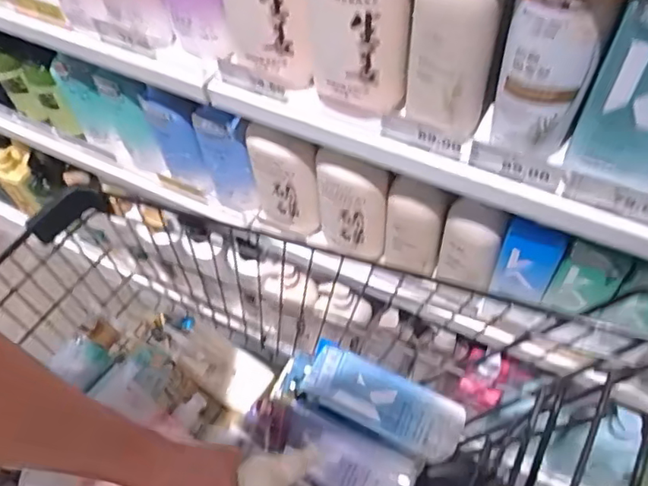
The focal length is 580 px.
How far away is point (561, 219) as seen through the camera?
0.585m

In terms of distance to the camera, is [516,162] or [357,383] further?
[357,383]

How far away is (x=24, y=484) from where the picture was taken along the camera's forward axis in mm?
619

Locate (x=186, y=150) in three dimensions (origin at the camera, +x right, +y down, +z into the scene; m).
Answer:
(-0.208, -0.140, 0.876)

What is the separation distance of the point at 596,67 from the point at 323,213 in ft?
1.386

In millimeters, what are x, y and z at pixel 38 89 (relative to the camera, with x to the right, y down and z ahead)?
(-481, -259, 976)

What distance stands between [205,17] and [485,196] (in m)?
0.366

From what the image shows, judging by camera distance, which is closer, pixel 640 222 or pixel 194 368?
pixel 640 222

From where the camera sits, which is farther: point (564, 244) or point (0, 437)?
point (564, 244)

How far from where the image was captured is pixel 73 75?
0.893 meters

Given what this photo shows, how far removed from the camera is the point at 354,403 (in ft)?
2.249

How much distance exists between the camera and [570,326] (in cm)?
48.9

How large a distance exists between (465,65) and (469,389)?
56.3 cm

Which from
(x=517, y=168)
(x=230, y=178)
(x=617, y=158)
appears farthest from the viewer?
(x=230, y=178)

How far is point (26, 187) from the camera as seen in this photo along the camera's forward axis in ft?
4.087

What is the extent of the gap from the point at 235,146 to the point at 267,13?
25.5cm

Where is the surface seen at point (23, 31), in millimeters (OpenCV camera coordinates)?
(-420, -295, 808)

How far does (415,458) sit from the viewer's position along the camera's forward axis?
68.1 cm

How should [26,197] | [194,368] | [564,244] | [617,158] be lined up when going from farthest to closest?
[26,197] > [194,368] > [564,244] > [617,158]

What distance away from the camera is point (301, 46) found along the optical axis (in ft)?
1.998

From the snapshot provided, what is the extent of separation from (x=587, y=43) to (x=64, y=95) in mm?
804

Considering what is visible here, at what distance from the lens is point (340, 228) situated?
819mm

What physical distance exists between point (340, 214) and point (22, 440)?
0.495m
